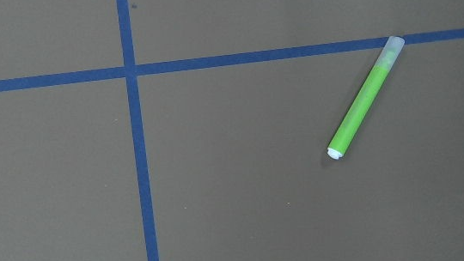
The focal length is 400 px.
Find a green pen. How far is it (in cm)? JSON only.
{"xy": [345, 133], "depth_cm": 37.7}
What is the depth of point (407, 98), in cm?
40.1
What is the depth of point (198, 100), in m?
0.374
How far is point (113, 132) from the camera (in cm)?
36.3
